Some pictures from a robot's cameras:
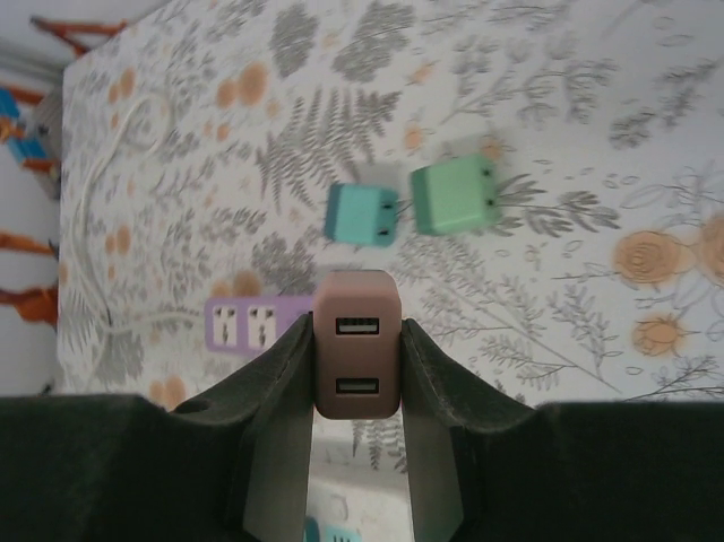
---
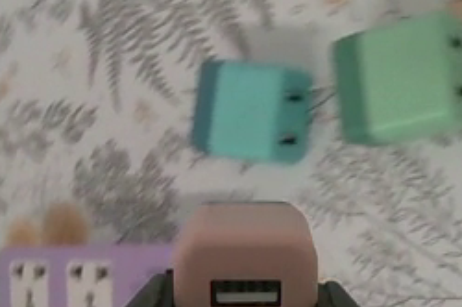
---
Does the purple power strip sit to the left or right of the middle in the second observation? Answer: Left
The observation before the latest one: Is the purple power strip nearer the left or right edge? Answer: Left
